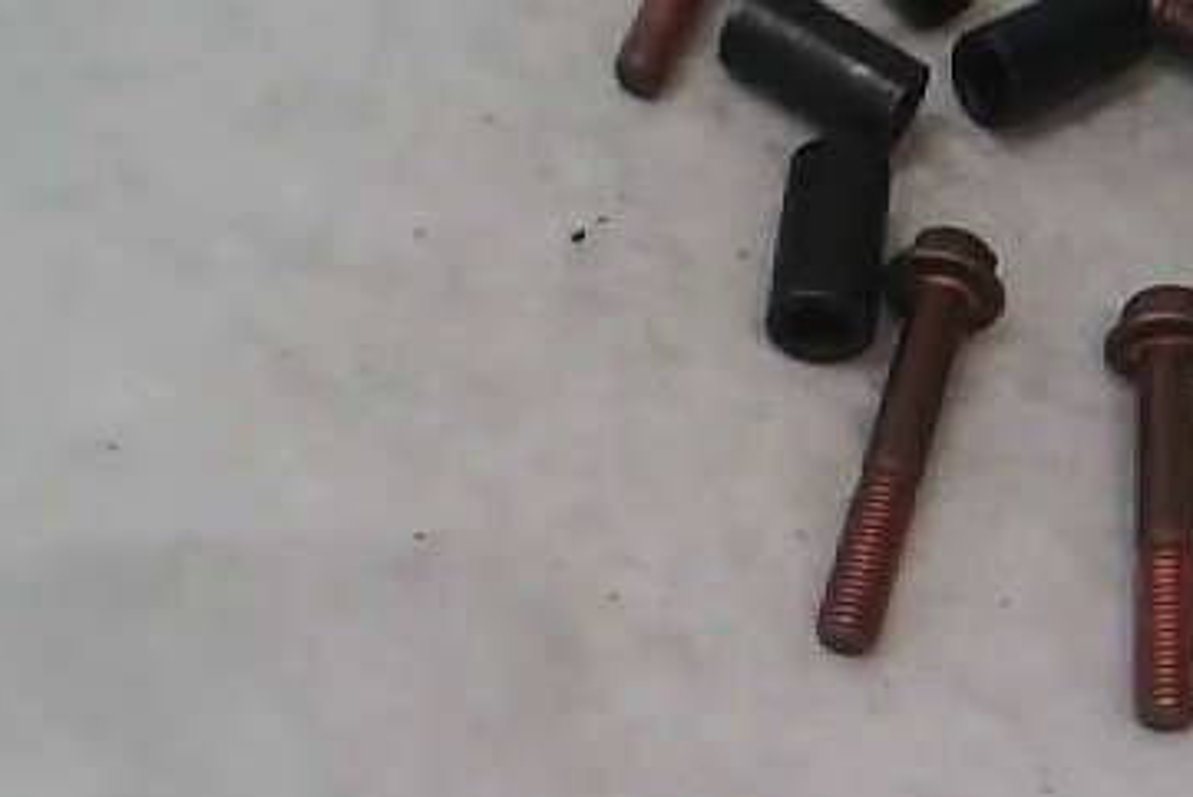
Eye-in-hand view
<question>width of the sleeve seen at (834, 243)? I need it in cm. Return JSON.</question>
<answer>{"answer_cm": 1.7}</answer>
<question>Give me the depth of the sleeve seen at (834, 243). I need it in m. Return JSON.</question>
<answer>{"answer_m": 0.255}</answer>
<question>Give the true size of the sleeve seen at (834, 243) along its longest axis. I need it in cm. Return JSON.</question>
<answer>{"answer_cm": 3.9}</answer>
